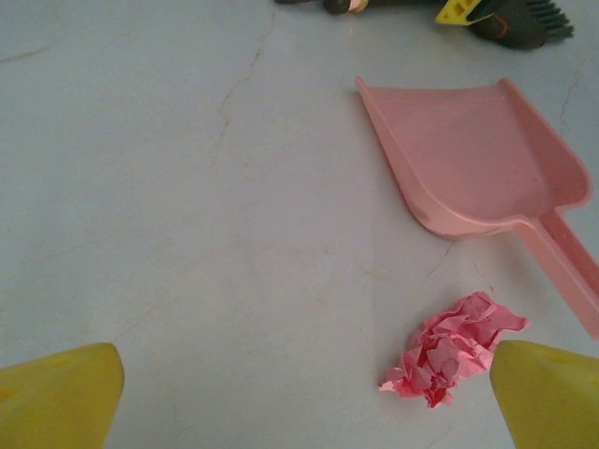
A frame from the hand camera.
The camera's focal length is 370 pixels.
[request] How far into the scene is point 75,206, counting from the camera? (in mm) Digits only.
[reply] 177
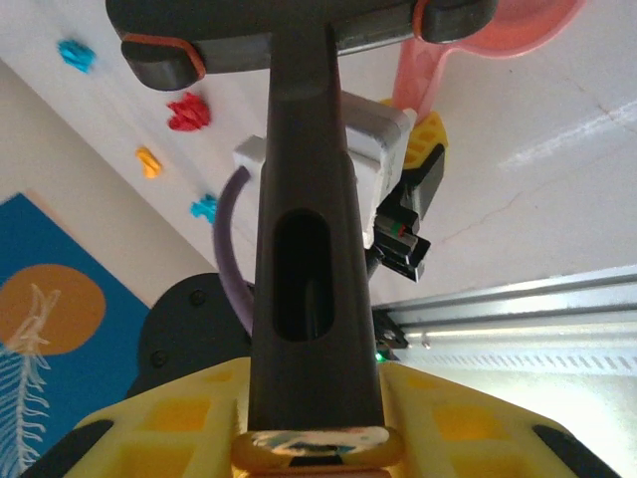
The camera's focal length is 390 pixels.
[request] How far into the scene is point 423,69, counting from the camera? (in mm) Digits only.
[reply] 228
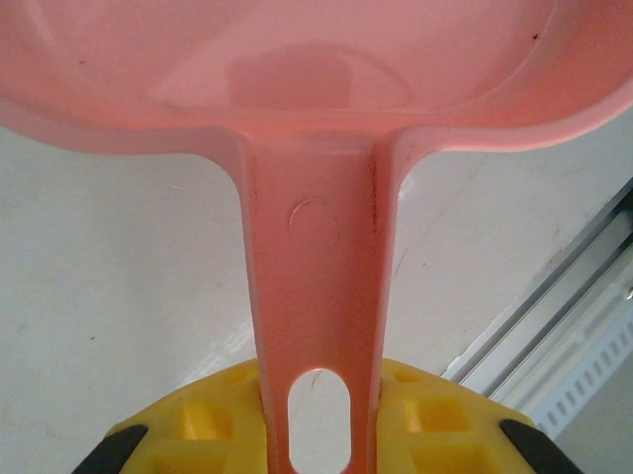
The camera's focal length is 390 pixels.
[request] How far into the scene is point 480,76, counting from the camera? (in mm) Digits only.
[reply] 93
